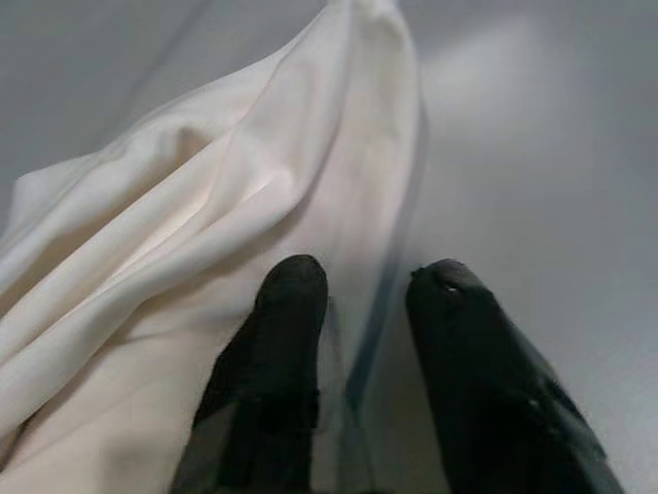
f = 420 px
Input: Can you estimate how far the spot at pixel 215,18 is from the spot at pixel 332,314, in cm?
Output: Around 16.1 cm, point to point.
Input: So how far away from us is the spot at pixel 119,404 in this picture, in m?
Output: The depth is 0.100 m.
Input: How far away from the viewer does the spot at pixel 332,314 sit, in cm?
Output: I'd say 10.9 cm.
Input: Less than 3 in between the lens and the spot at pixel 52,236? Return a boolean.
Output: False
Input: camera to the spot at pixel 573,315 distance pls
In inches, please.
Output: Approximately 3.9 in.
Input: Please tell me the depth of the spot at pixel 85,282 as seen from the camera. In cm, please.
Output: It's roughly 10.5 cm from the lens.
